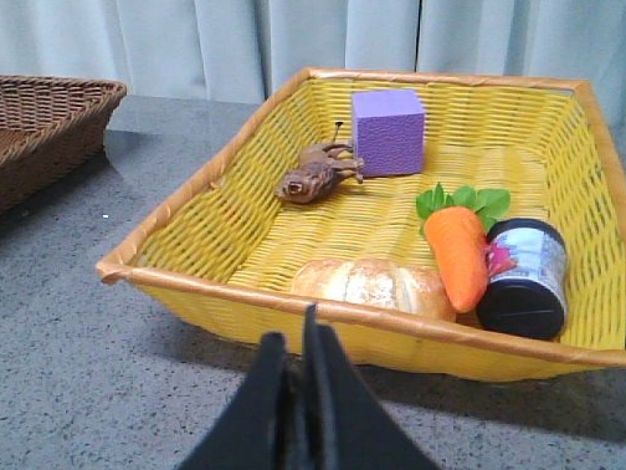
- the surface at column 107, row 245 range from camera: 0.49 m
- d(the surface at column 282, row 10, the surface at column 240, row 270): 0.42 m
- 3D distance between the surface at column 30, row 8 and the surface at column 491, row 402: 0.82 m
